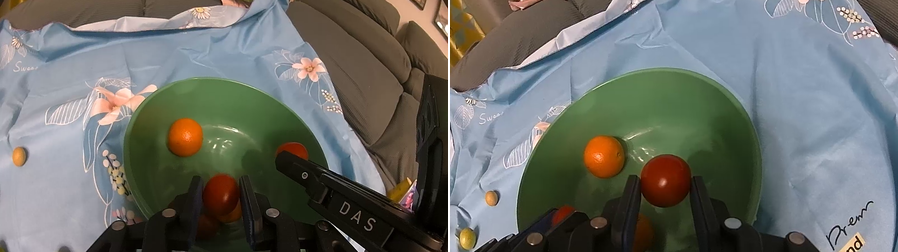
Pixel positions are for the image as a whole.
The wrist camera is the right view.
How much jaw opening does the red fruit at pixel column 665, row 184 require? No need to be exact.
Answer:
1 inch.
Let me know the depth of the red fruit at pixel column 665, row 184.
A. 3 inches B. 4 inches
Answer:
B. 4 inches
